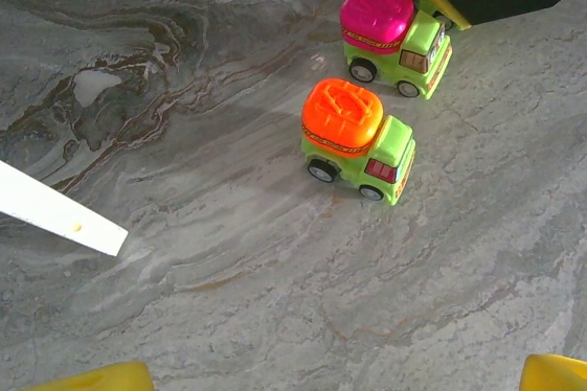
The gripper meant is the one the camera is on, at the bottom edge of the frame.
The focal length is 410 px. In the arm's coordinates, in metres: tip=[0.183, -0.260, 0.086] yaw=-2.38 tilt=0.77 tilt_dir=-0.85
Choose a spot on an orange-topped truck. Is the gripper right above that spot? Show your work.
Orange-topped truck: pixel (362, 146)
Where the gripper would land: (326, 372)
Gap right in the picture ~ 0.013 m
Gap up in the picture ~ 0.082 m
Picture right, in the arm's axes = (cos(yaw), sin(yaw)) = (cos(-2.38), sin(-2.38)) = (-0.724, -0.690)
Picture up, in the arm's axes = (-sin(yaw), cos(yaw)) = (0.690, -0.724)
Move = gap right * picture right + gap up * picture up = 0.013 * (-0.724, -0.690) + 0.082 * (0.690, -0.724) = (0.047, -0.068) m
Target = tip + move = (0.183, -0.260) + (0.047, -0.068) = (0.230, -0.328) m
Distance to move = sqrt(0.047**2 + (-0.068)**2) = 0.083 m
Lined up (within 0.02 m)? 0.083 >= 0.02, so no
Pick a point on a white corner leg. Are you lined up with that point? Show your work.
White corner leg: pixel (16, 194)
Where the gripper would land: (326, 372)
Gap right in the picture ~ -0.085 m
Gap up in the picture ~ 0.047 m
Picture right, in the arm's axes = (cos(yaw), sin(yaw)) = (cos(-2.38), sin(-2.38)) = (-0.724, -0.690)
Picture up, in the arm's axes = (-sin(yaw), cos(yaw)) = (0.690, -0.724)
Move = gap right * picture right + gap up * picture up = -0.085 * (-0.724, -0.690) + 0.047 * (0.690, -0.724) = (0.094, 0.025) m
Target = tip + move = (0.183, -0.260) + (0.094, 0.025) = (0.277, -0.235) m
Distance to move = sqrt(0.094**2 + 0.025**2) = 0.097 m
Lined up (within 0.02 m)? 0.097 >= 0.02, so no
